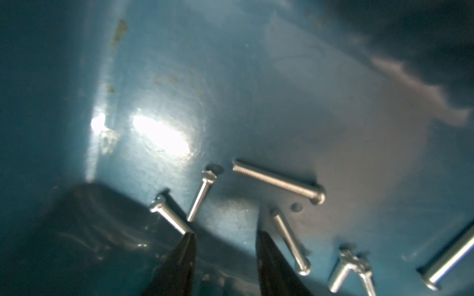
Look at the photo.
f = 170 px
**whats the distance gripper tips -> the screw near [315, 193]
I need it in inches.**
Approximately 2.1 in.

